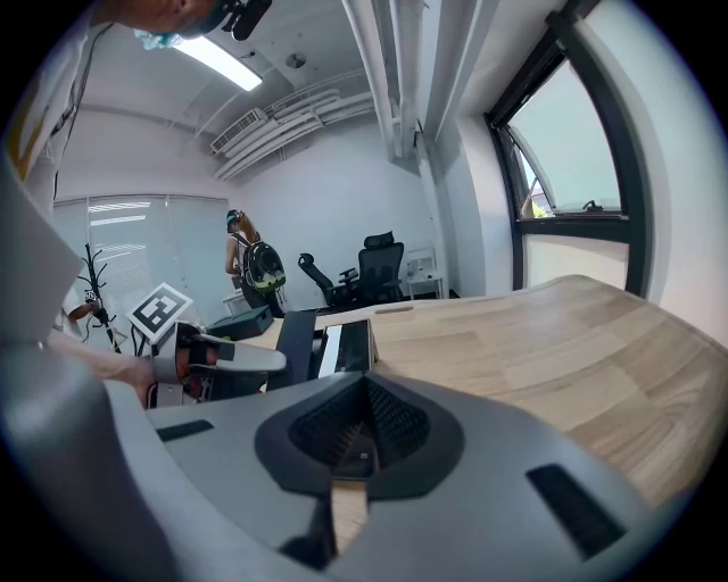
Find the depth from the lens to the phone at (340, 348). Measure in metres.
0.215
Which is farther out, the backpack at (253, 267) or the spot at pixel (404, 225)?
spot at pixel (404, 225)
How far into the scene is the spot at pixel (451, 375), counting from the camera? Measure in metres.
0.218
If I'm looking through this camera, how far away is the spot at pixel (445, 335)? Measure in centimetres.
31.5
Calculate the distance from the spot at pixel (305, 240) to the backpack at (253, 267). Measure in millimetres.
1359
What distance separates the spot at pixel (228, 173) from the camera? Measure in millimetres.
2044
